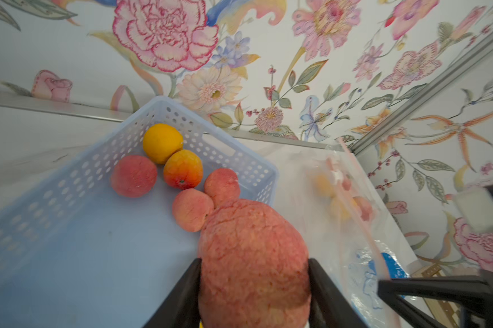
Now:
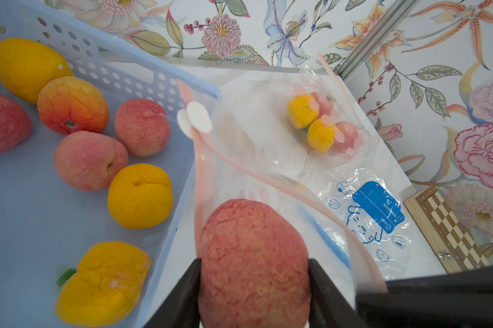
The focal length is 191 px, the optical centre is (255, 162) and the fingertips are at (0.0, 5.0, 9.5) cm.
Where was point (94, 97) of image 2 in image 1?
[200, 165]
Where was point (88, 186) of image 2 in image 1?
[193, 228]
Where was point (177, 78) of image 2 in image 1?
[250, 157]
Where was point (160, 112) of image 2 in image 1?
[236, 179]
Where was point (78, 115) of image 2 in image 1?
[190, 177]
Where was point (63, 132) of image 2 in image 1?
[175, 187]
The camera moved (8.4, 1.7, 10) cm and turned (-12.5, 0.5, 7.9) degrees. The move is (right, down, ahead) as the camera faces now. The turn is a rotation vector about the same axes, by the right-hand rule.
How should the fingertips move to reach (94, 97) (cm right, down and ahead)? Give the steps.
Match in image 1: (200, 165)
Lens distortion: small
Without the rotation = (200, 165) rotated by (12.5, -0.5, -7.9) degrees = (195, 131)
Parallax in x = 195 − 94 = 101 px
Pixels from centre = 195 − 255 = -60 px
Depth = (focal length × move right − pixels from centre × move ahead) ÷ parallax = (191 × 8.4 − (-60) × 10) ÷ 101 = (1604.4 − (-600)) ÷ 101 = 2204.4 ÷ 101 = 21.8 cm
Right of the camera ≈ -18.3 cm
Down from the camera ≈ -7.0 cm
Offset = (right, down, depth) − fingertips = (-18.3, -7.0, 21.8) − (0.0, 5.0, 9.5) = (-18.3, -12.0, 12.3) cm
Would closing now pinch that exact spot? no
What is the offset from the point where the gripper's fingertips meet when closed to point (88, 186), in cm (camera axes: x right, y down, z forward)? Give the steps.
Match in image 1: (193, 228)
Lens distortion: small
Without the rotation = (193, 228) rotated by (12.5, -0.5, -7.9) degrees = (201, 192)
Parallax in x = 201 − 88 = 113 px
Pixels from centre = 201 − 255 = -54 px
Depth = (focal length × move right − pixels from centre × move ahead) ÷ parallax = (191 × 8.4 − (-54) × 10) ÷ 113 = (1604.4 − (-540)) ÷ 113 = 2144.4 ÷ 113 = 19.0 cm
Right of the camera ≈ -16.6 cm
Down from the camera ≈ 2.2 cm
Offset = (right, down, depth) − fingertips = (-16.6, 2.2, 19.0) − (0.0, 5.0, 9.5) = (-16.6, -2.8, 9.5) cm
Would closing now pinch that exact spot? no
